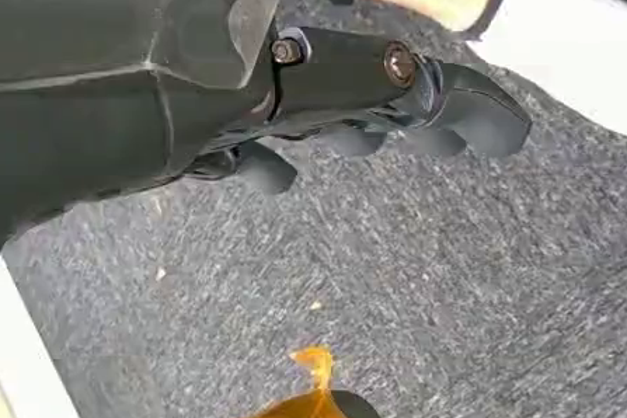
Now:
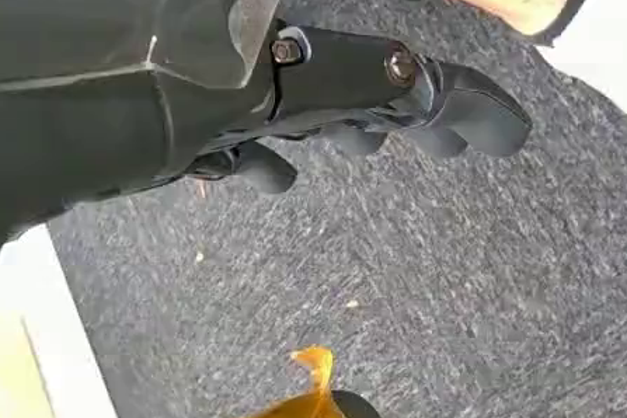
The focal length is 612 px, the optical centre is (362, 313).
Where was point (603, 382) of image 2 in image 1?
[561, 357]
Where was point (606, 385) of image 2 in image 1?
[563, 359]
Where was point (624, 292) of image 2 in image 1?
[572, 269]
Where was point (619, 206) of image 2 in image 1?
[559, 188]
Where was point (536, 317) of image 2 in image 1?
[492, 301]
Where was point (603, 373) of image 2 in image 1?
[560, 349]
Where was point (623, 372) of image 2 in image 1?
[578, 345]
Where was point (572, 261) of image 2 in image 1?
[521, 244]
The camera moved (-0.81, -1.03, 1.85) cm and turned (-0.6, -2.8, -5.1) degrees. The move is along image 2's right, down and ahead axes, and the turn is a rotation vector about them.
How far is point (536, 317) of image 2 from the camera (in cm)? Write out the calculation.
Same point in image 1: (492, 301)
Lens distortion: small
Corrected for the turn = (492, 301) rotated by (0.6, 2.8, 5.1) degrees = (524, 308)
Disparity in x = 524 - 536 = -12 px
Pixels from centre = 524 - 362 = 162 px
Depth = (focal length * move right - pixels from centre * move ahead) / disparity = (612 * (-0.81) - 162 * 1.85) / (-12) = (-495.72 - 299.7) / (-12) = -795.42 / (-12) = 66.3 cm
